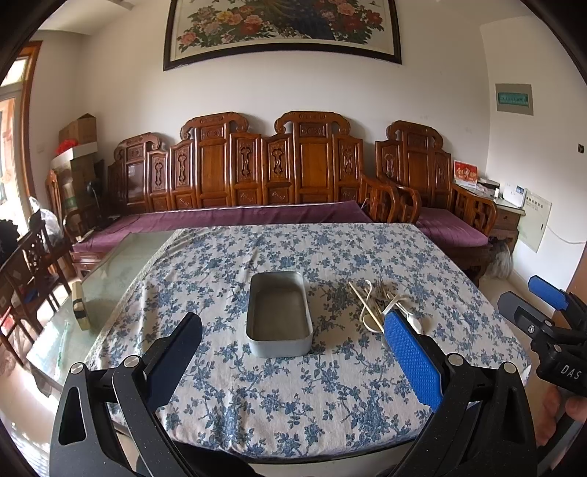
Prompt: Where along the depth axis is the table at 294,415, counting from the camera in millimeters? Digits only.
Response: 288

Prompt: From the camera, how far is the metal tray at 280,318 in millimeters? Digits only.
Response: 482

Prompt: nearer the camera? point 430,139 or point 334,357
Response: point 334,357

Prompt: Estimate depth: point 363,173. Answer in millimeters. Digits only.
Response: 1423

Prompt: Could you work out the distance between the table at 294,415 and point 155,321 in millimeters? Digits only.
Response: 381

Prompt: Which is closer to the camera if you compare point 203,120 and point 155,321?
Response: point 155,321

